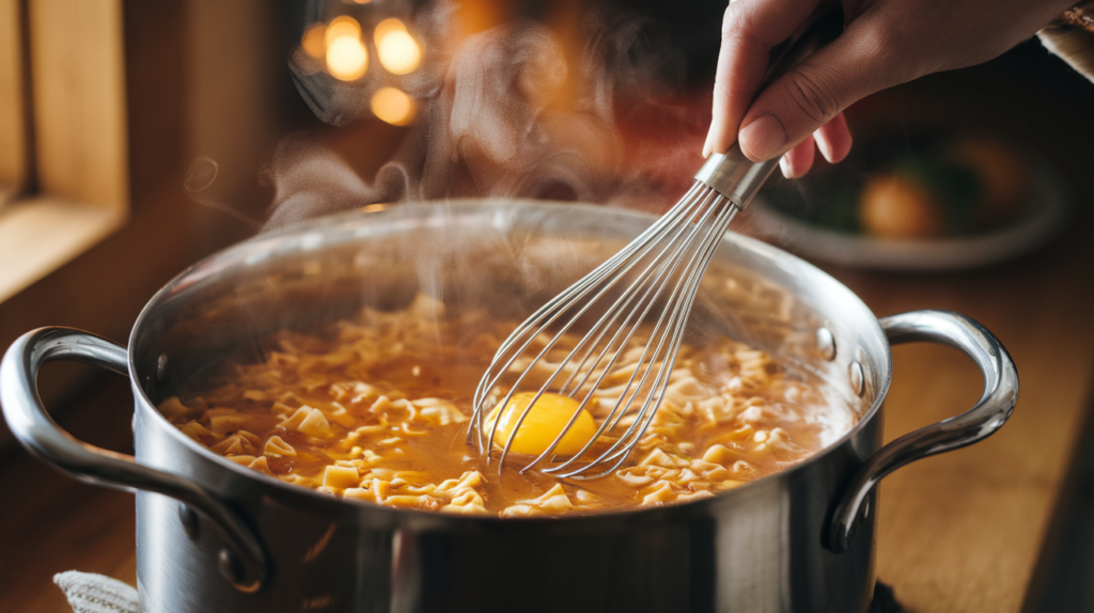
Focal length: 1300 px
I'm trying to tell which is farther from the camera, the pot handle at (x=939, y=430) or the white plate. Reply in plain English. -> The white plate, by depth.
